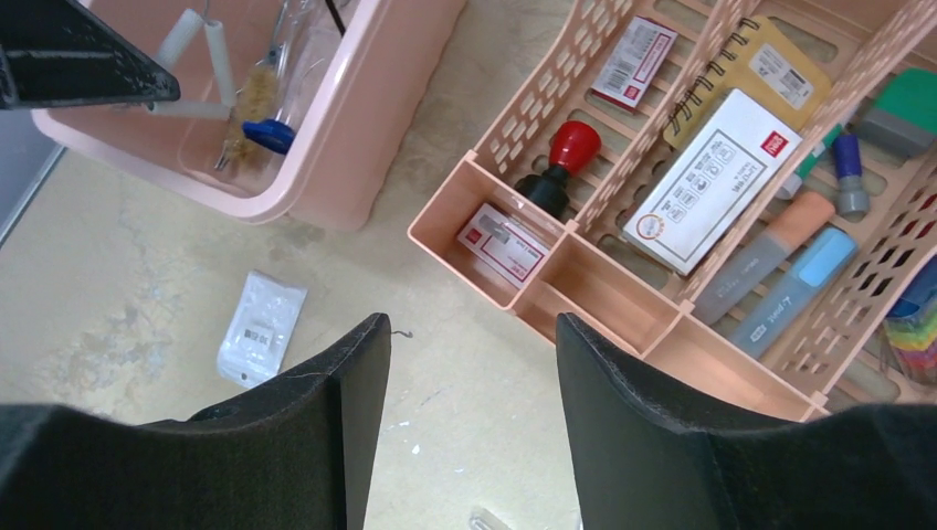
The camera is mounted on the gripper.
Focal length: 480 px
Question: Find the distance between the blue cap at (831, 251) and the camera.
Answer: 0.316 metres, roughly.

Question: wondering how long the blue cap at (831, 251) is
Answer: Around 0.041 metres long.

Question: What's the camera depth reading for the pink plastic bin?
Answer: Estimated at 0.306 metres.

